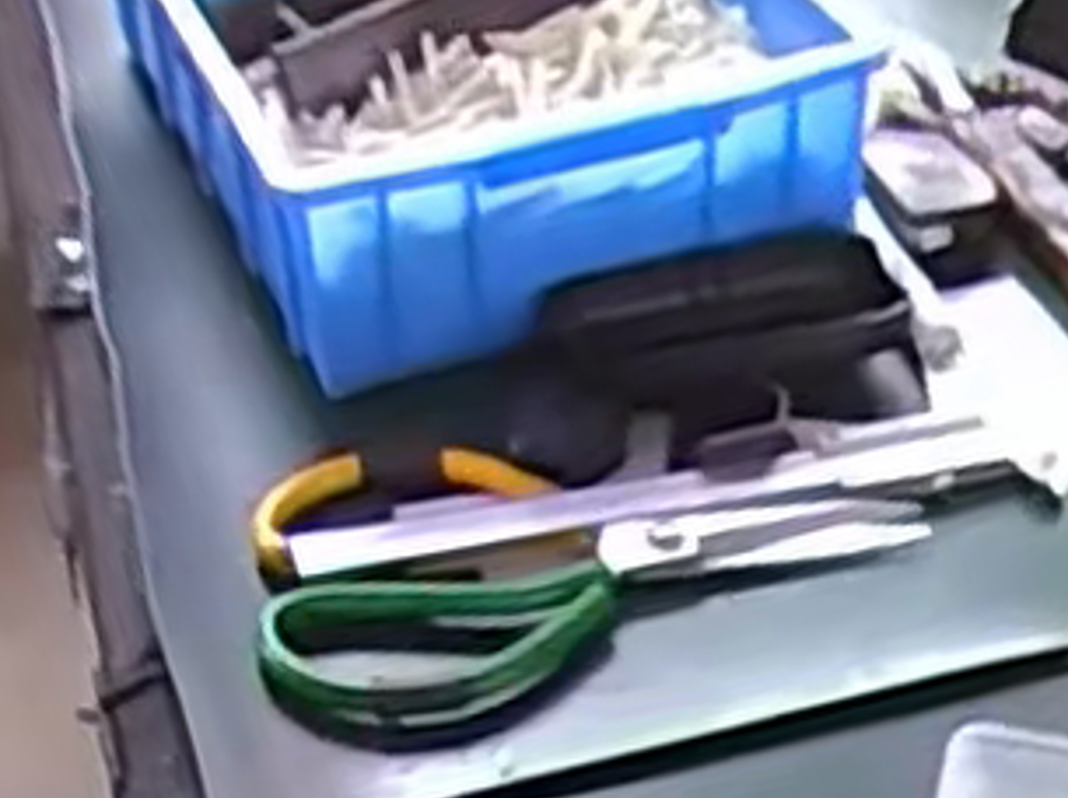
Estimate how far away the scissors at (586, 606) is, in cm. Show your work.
Opposite edges: (255, 662), (929, 535)
Actual size across the view ≈ 19.1 cm
Size in pixels = √((929 - 255)² + (662 - 535)²) = 686 px
Focal length ≈ 2310 px
Distance = focal length × actual size / size in pixels = 2310 × 19.1 / 686 = 64.3 cm
